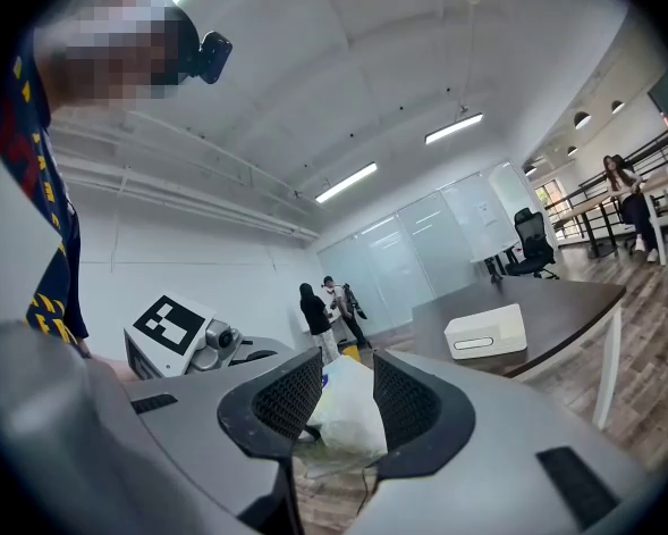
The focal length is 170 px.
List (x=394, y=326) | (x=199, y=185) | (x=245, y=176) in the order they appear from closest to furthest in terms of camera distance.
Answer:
1. (x=199, y=185)
2. (x=245, y=176)
3. (x=394, y=326)

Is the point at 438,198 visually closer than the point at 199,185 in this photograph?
No

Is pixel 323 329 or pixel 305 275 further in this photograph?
pixel 305 275

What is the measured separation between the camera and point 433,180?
3.20 m

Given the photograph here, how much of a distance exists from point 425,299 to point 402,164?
316.1cm

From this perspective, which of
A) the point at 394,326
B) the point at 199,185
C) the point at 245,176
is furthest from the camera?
the point at 394,326

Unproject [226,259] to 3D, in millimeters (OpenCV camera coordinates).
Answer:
(-1649, -116, 2395)

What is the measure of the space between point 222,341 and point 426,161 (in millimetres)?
4559

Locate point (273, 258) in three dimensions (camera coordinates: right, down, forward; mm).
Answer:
(-1187, -176, 3285)

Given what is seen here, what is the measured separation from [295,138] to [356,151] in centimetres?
118.2

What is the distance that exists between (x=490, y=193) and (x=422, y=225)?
1.75 m

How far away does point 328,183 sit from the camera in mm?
3498

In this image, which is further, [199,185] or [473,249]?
[473,249]

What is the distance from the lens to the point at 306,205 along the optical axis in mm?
4291

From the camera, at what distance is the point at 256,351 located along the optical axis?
0.601 feet

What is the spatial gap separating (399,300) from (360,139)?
11.280 feet

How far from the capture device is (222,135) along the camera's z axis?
74.86 inches

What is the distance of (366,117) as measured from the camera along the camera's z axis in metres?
2.45

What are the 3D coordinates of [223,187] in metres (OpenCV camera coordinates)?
(-1.960, -1.385, 2.591)

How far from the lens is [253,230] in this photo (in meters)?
3.13

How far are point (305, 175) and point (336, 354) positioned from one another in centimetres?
343.6

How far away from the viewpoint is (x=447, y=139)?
2.95 meters

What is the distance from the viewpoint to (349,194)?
4.01 m
